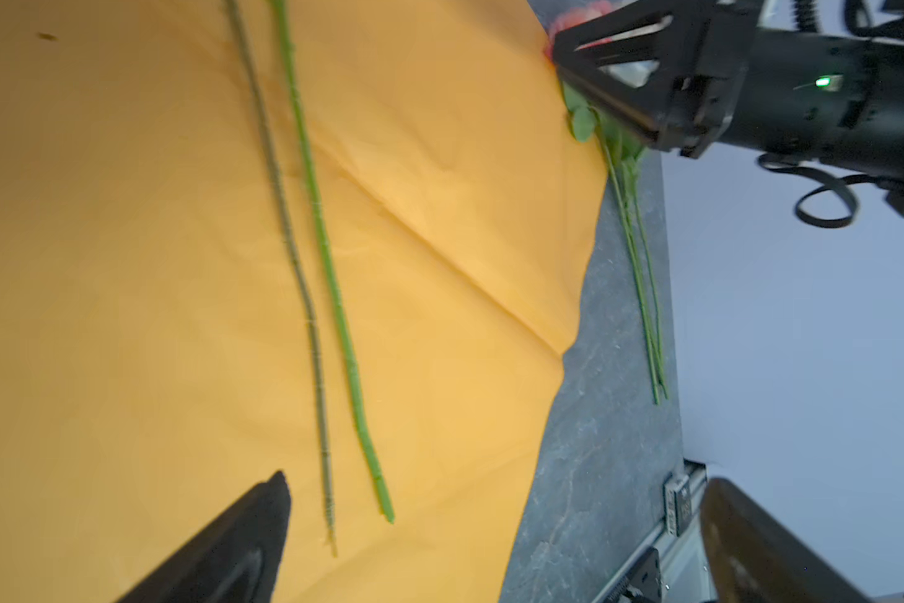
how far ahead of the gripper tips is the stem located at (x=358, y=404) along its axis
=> 142 millimetres
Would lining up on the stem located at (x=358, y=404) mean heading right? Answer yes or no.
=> No
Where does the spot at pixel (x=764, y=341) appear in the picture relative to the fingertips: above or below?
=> Above
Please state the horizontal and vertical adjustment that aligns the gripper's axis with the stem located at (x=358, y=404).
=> 76 millimetres to the left, 104 millimetres down
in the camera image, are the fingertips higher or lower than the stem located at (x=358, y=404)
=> Lower
